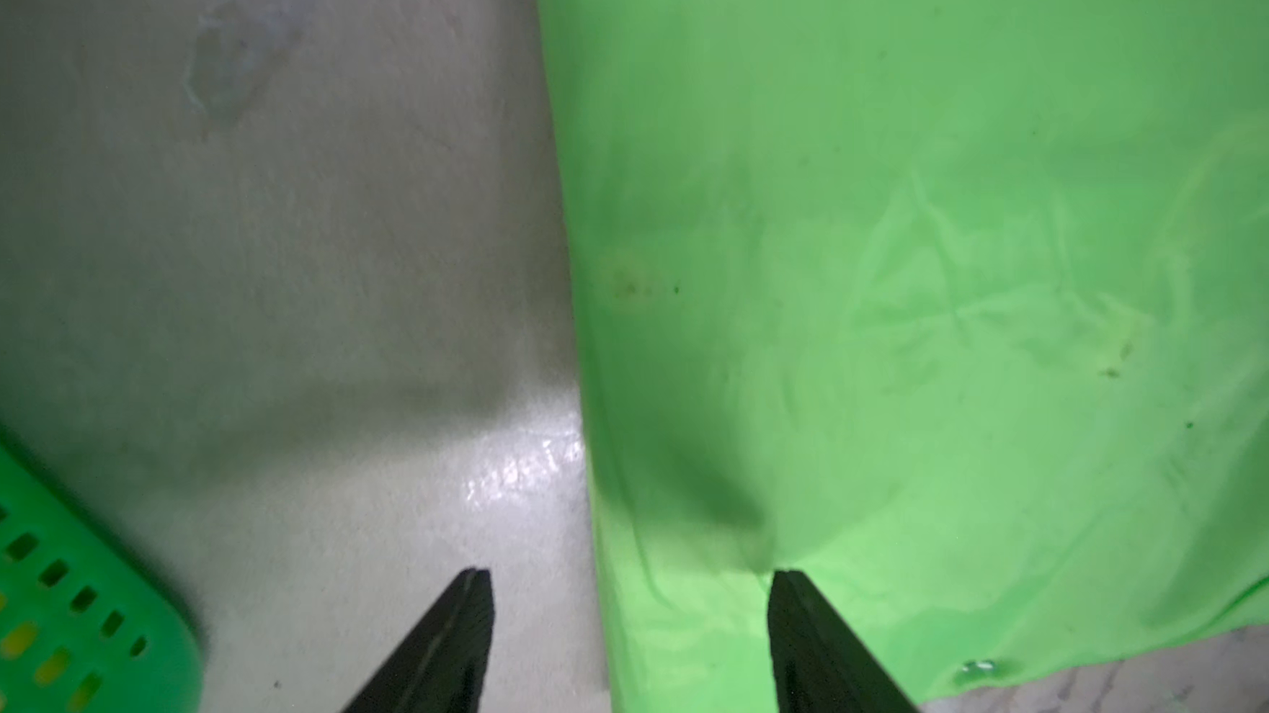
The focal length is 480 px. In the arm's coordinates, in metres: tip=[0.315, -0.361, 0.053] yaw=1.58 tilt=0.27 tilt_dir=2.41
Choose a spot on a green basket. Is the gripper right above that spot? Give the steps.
Green basket: at (83, 661)
Spot straight below the gripper: (628, 522)
Error right in the image ≈ -0.110 m
Error up in the image ≈ -0.012 m
Image right, in the arm's axes = (cos(yaw), sin(yaw)) = (cos(1.58), sin(1.58)) = (-0.009, 1.000)
Image up, in the arm's axes = (-sin(yaw), cos(yaw)) = (-1.000, -0.009)
Move = error right × image right + error up × image up = -0.110 × (-0.009, 1.000) + (-0.012) × (-1.000, -0.009) = (0.013, -0.110) m
New position = tip + move = (0.315, -0.361) + (0.013, -0.110) = (0.328, -0.471) m
Distance to move = √(0.013² + (-0.110)²) = 0.111 m
Lined up (within 0.02 m)? 0.111 ≥ 0.02, so no
